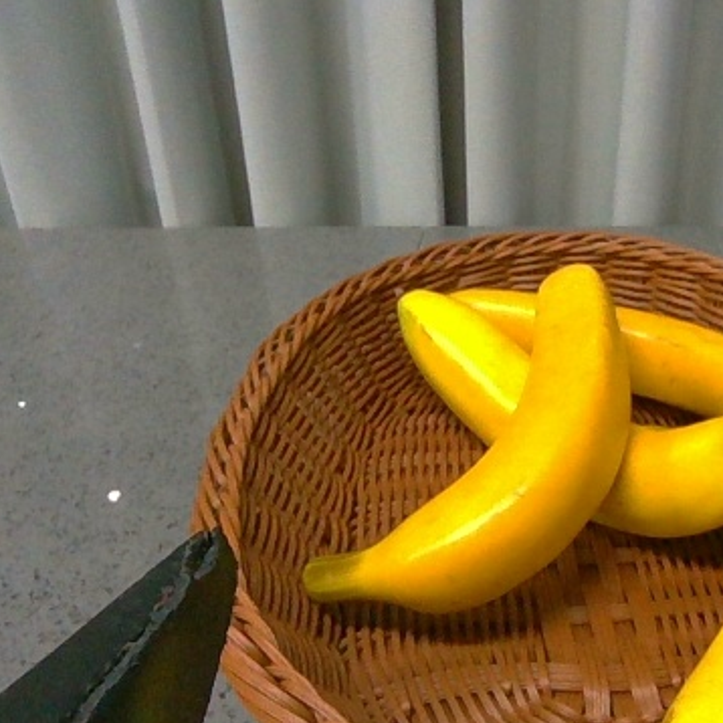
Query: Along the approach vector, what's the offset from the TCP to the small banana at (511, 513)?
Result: 0.12 m
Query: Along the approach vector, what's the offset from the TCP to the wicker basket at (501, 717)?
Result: 0.08 m
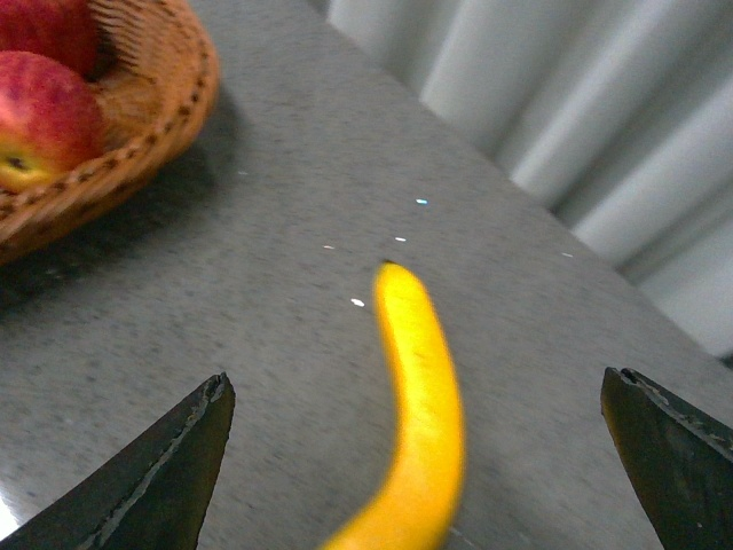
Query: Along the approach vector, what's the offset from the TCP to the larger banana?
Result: 0.05 m
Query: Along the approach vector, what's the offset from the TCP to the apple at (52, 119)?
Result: 0.15 m
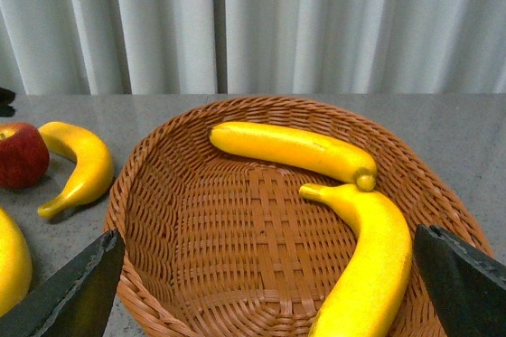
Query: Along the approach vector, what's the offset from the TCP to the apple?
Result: 0.23 m
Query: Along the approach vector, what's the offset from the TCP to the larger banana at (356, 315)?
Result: 0.05 m
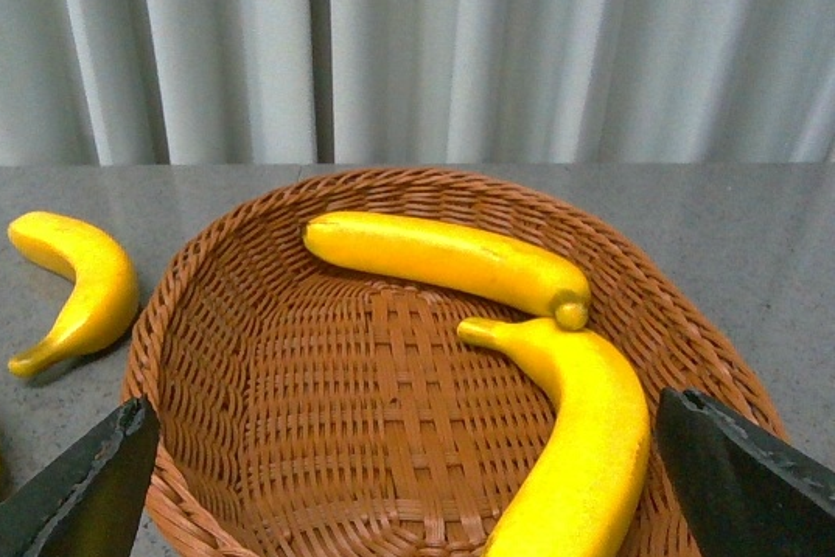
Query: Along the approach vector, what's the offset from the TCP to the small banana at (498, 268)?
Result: 0.23 m
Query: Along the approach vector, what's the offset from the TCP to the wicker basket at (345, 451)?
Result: 0.13 m
